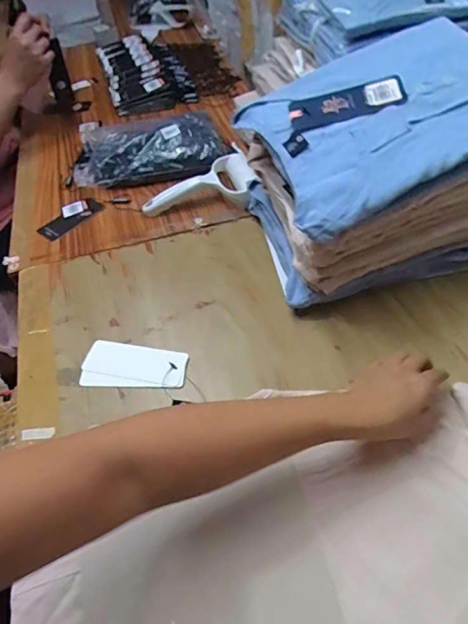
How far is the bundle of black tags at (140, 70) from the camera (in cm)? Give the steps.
Edges: (110, 100), (190, 74)
True size ≈ 19.5 cm
Size in pixels = √((190 − 110)² + (100 − 74)²) = 84 px
Focal length ≈ 450 px
Depth = focal length × true size ÷ size in pixels = 450 × 19.5 ÷ 84 = 104.5 cm
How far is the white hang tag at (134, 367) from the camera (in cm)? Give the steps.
Edges: (82, 363), (187, 366)
True size ≈ 12.1 cm
Size in pixels = √((187 − 82)² + (366 − 363)²) = 105 px
Depth = focal length × true size ÷ size in pixels = 450 × 12.1 ÷ 105 = 51.9 cm
